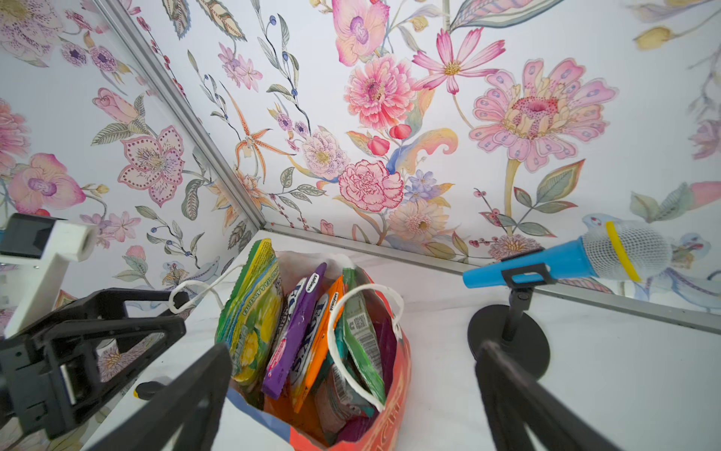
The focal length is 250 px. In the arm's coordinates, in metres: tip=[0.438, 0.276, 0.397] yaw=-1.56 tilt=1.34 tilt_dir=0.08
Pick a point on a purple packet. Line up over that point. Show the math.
Purple packet: pixel (296, 331)
Spot straight below the gripper: below the image
Gap right in the image ≈ -0.097 m
Gap up in the image ≈ 0.088 m
Image right, in the arm's axes = (cos(yaw), sin(yaw)) = (cos(-1.56), sin(-1.56)) = (0.011, -1.000)
Image up, in the arm's axes = (-sin(yaw), cos(yaw)) = (1.000, 0.011)
Move = gap right * image right + gap up * image up = -0.097 * (0.011, -1.000) + 0.088 * (1.000, 0.011) = (0.087, 0.098) m
New position = tip + move = (0.438, 0.276) + (0.087, 0.098) = (0.525, 0.374) m
Length of the move = sqrt(0.087^2 + 0.098^2) = 0.131 m
Lined up already (within 0.02 m)? 0.131 >= 0.02, so no
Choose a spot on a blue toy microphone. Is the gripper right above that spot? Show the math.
Blue toy microphone: pixel (566, 256)
Spot straight below the gripper: below the image
Gap right in the image ≈ 0.183 m
Gap up in the image ≈ 0.123 m
Image right, in the arm's axes = (cos(yaw), sin(yaw)) = (cos(-1.56), sin(-1.56)) = (0.011, -1.000)
Image up, in the arm's axes = (-sin(yaw), cos(yaw)) = (1.000, 0.011)
Move = gap right * image right + gap up * image up = 0.183 * (0.011, -1.000) + 0.123 * (1.000, 0.011) = (0.125, -0.182) m
New position = tip + move = (0.438, 0.276) + (0.125, -0.182) = (0.563, 0.094) m
Length of the move = sqrt(0.125^2 + (-0.182)^2) = 0.221 m
Lined up (within 0.02 m)? 0.221 >= 0.02, so no
